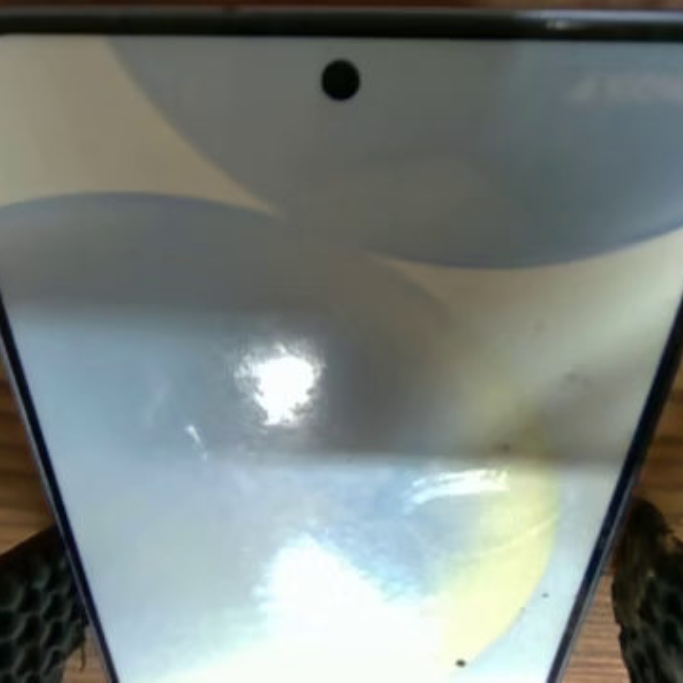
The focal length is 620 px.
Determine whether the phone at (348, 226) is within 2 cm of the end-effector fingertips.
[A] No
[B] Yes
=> [A] No
